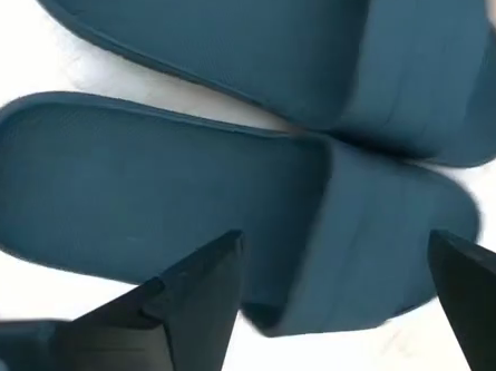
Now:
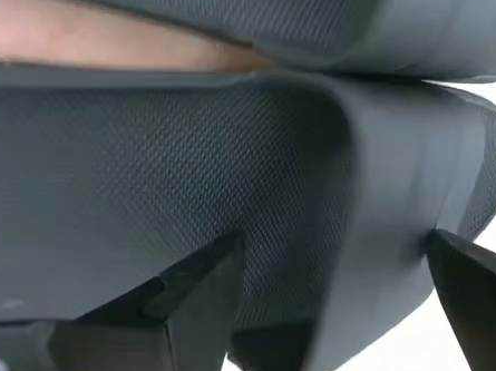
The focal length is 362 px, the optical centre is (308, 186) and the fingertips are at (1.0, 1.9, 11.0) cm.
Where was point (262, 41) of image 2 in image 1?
[291, 113]
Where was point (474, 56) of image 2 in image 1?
[413, 137]
